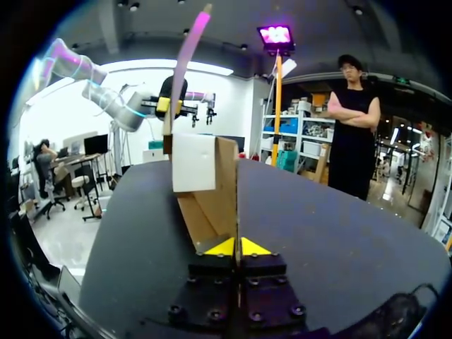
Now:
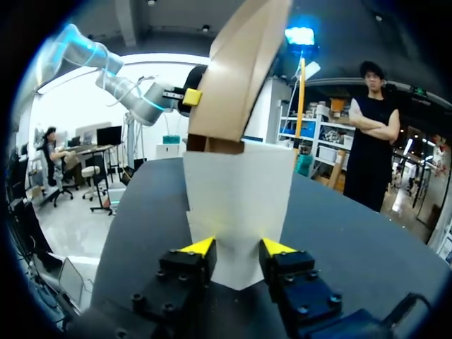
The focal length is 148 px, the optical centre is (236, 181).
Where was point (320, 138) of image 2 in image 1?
[303, 133]
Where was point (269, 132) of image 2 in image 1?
[252, 131]
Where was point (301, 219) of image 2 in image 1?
[270, 204]
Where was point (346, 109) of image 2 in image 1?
[327, 102]
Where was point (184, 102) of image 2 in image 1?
[158, 109]
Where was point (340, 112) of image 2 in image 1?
[321, 107]
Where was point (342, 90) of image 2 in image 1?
[323, 85]
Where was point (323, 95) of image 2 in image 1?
[304, 91]
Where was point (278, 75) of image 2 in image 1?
[259, 74]
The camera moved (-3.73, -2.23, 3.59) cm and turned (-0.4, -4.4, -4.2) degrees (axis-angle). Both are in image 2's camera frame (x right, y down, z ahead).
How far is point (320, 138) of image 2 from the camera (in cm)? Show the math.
In image 1: (303, 133)
Lens distortion: too large to triangulate
Estimated depth: about 249.3 cm
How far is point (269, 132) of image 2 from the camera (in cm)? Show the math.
In image 1: (252, 131)
Lens distortion: small
Corrected for the turn = (252, 131) rotated by (0.4, 4.4, 4.2) degrees = (267, 131)
Disparity in x = 267 - 269 = -2 px, too small to triangulate
Estimated depth: about 352.8 cm
